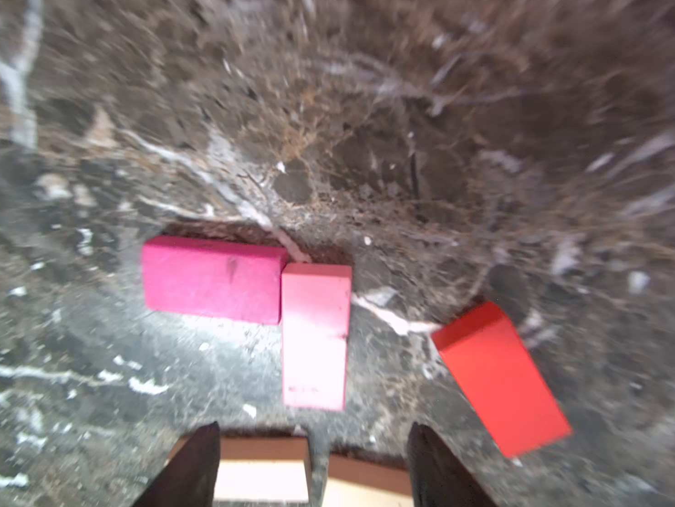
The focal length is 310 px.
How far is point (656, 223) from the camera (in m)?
0.12
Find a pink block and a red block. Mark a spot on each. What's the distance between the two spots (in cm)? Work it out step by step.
Pink block: pixel (316, 335), depth ≈ 13.1 cm
Red block: pixel (500, 377), depth ≈ 12.8 cm
Offset across the image ≈ 7.8 cm
Depth offset = 13.1 − 12.8 = 0.3 cm
Total distance = √(offset across the image² + depth offset²) = √(7.8² + 0.3²) = 7.8 cm
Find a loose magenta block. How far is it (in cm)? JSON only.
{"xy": [210, 278], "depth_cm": 12.9}
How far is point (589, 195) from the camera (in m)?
0.12
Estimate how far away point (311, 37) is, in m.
0.11
